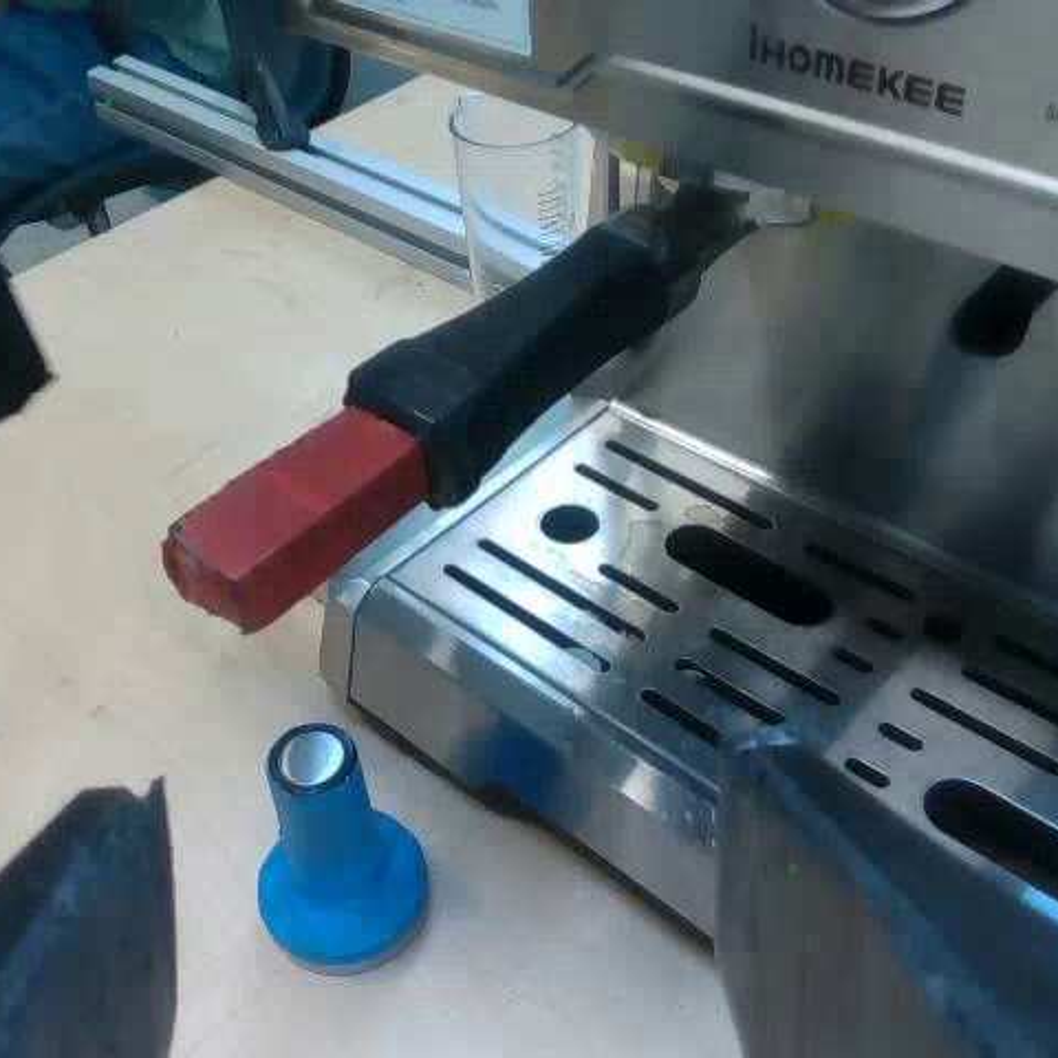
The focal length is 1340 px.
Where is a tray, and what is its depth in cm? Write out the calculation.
Position in the image: (750, 596)
Endpoints: (417, 552), (974, 817)
Apparent size = √((974 − 417)² + (817 − 552)²) = 617 px
Actual size ≈ 17.6 cm
Depth = focal length × actual size / apparent size = 1340 × 17.6 / 617 = 38.2 cm
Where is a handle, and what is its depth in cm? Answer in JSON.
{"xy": [538, 344], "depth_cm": 30.1}
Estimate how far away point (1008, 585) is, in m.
0.389
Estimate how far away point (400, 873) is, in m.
0.382
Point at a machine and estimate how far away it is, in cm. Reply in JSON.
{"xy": [862, 98], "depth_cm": 21.9}
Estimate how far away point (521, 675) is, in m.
0.387
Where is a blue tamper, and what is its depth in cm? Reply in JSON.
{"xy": [338, 860], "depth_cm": 36.5}
